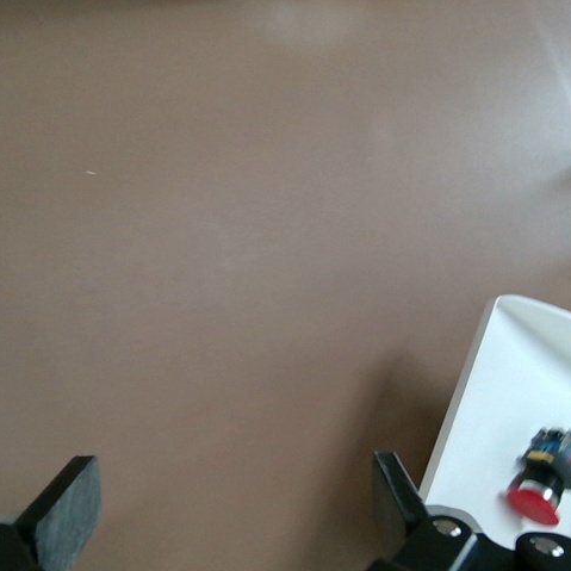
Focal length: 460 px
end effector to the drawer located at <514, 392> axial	9.7 inches.
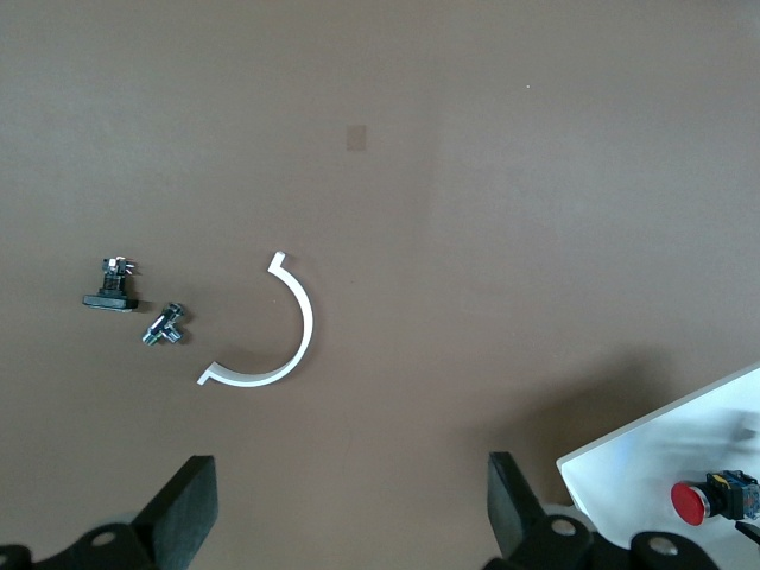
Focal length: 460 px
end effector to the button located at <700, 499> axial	10.5 inches.
